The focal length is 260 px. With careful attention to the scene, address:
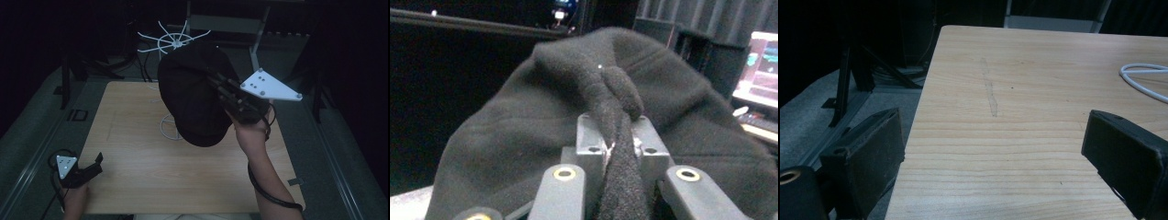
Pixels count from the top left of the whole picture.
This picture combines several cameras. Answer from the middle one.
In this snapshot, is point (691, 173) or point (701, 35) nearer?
point (691, 173)

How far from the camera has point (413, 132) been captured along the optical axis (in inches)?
45.88

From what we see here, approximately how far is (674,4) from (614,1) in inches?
26.28

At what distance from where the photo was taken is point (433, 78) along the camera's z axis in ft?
3.710

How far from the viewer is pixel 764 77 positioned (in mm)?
1536

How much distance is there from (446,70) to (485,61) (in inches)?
6.80

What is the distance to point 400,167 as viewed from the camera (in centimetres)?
119.4

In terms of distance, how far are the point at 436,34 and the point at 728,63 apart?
164.4cm

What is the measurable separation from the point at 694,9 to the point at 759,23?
0.423 meters

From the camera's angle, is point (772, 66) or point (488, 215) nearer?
point (488, 215)

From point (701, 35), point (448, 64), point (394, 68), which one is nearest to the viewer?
point (394, 68)

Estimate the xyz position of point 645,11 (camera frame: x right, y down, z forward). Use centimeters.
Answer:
(48.5, -77.7, 211.8)

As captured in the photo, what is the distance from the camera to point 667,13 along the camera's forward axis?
198.5cm

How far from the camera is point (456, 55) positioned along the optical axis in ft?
3.774

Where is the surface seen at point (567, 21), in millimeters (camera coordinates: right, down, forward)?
(-93, -500, 1515)

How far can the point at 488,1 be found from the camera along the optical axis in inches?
50.13

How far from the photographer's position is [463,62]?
118.2cm

